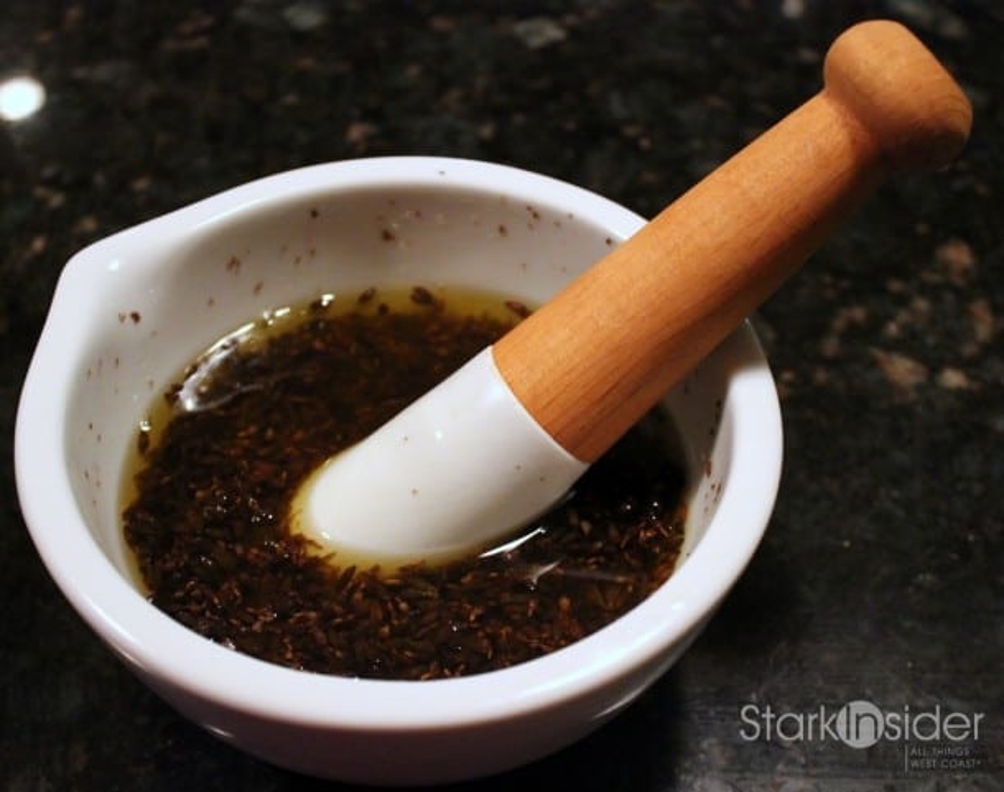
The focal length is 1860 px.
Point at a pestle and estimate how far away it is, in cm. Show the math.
Pixel: (632, 318)
Opposite edges: (341, 555), (938, 66)
Size in the image = sqrt((938 - 341)^2 + (555 - 66)^2) = 772 px
Real size ≈ 12.5 cm
Distance = focal length * real size / size in the image = 1860 * 12.5 / 772 = 30.1 cm
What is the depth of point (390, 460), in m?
0.32
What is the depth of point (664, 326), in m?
0.30
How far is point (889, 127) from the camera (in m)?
0.28
